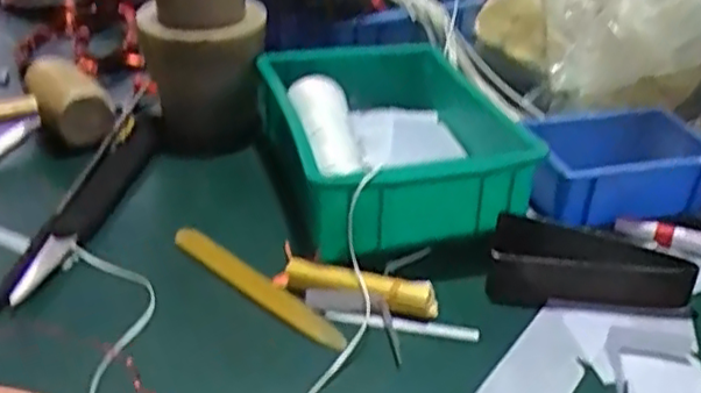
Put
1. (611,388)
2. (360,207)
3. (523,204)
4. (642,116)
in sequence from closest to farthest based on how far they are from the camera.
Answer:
(611,388) < (360,207) < (523,204) < (642,116)

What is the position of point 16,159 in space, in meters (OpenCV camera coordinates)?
(-0.281, -0.031, 0.625)

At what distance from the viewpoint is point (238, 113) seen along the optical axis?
66.9cm

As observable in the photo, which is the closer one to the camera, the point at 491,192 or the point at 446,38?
the point at 491,192

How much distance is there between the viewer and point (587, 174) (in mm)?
542

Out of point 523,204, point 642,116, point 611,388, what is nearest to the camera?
point 611,388

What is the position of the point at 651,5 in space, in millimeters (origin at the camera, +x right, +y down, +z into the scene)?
(248, -158, 612)

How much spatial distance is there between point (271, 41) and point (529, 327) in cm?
41.7

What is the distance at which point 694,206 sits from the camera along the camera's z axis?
58.2 centimetres

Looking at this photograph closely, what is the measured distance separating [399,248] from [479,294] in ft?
0.21

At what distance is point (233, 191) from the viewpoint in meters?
0.62

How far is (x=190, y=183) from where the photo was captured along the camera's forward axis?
600 mm

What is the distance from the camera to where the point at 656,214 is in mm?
577

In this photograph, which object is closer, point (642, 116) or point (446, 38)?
point (642, 116)

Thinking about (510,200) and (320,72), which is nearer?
(510,200)

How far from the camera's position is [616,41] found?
61.8 cm

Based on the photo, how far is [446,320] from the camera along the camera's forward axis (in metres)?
0.47

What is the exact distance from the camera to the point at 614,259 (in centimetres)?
50.3

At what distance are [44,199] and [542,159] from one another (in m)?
0.44

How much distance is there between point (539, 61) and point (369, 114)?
0.17 meters

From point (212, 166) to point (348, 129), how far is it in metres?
0.12

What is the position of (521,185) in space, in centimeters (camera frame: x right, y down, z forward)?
(12.1, -0.8, 52.7)

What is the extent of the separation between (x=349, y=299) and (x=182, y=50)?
238 mm
